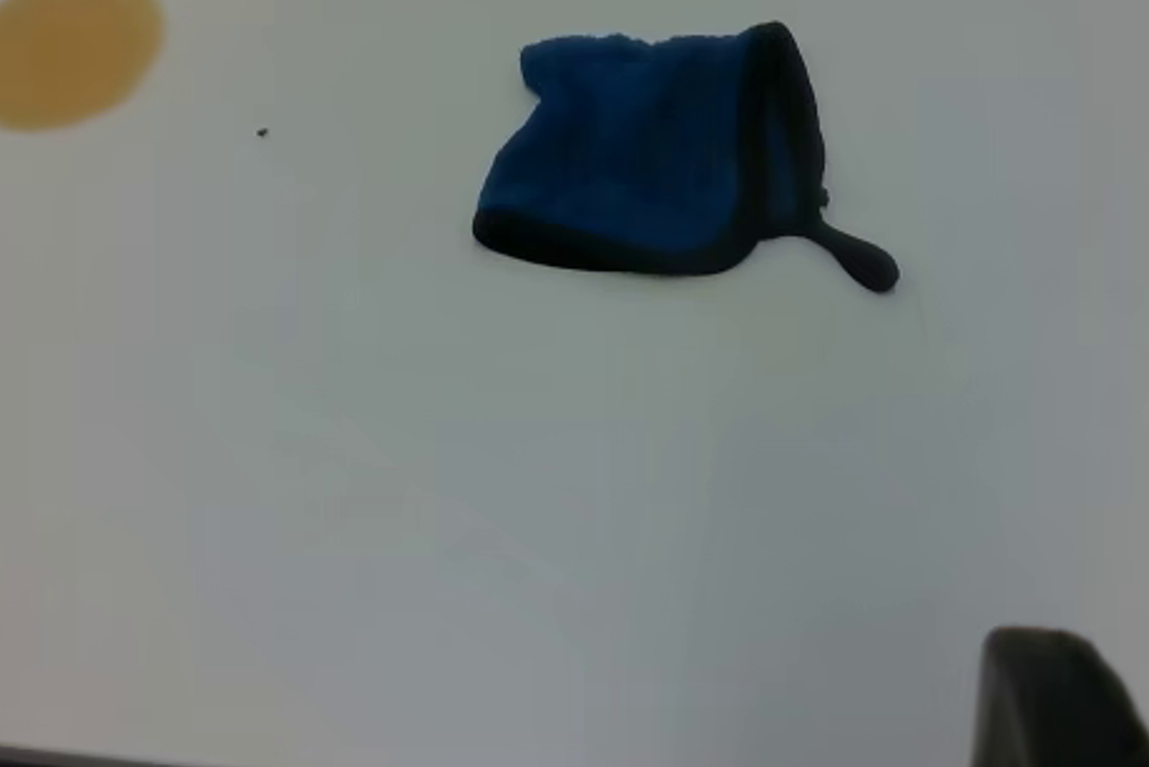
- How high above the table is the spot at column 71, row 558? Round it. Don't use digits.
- Zero centimetres
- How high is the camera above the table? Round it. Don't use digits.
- Forty-six centimetres
